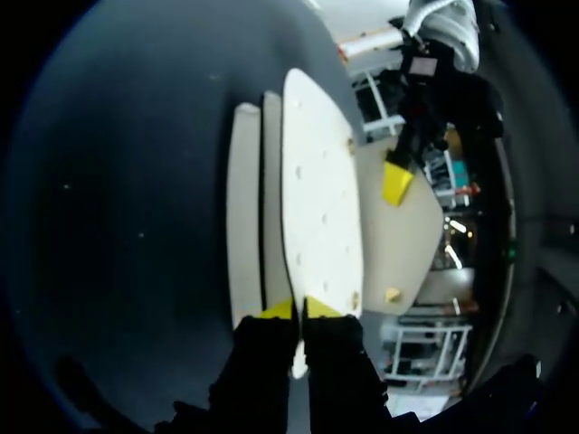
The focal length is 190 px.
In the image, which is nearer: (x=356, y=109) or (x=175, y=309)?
(x=175, y=309)

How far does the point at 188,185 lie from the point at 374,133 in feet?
10.477

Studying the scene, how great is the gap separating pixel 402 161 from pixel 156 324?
0.218m

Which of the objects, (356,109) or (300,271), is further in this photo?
(356,109)

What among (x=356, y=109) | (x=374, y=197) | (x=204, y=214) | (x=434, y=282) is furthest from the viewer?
(x=434, y=282)

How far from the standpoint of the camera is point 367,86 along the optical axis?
2.817 metres

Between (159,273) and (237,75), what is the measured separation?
177mm

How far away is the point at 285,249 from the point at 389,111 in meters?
3.646

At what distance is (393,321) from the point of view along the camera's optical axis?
2.666m

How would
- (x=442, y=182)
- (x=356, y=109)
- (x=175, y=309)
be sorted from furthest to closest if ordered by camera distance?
(x=442, y=182) > (x=356, y=109) > (x=175, y=309)

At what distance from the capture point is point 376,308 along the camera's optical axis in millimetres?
184

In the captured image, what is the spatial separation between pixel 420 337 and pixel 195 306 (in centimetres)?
369.0

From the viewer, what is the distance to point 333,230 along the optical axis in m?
0.143

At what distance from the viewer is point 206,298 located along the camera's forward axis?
10.6cm

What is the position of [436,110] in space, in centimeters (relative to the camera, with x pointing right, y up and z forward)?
(12.4, 10.3, 11.7)

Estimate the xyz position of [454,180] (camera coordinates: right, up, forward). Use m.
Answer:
(2.085, 0.592, 1.890)

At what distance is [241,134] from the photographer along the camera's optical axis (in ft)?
0.458

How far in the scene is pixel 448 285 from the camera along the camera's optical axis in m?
3.330

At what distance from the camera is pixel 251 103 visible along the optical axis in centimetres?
15.0

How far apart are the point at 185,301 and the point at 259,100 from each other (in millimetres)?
182

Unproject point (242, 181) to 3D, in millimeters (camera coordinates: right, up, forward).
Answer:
(-42, 33, 140)

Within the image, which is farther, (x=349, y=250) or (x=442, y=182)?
(x=442, y=182)

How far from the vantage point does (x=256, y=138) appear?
0.152 metres
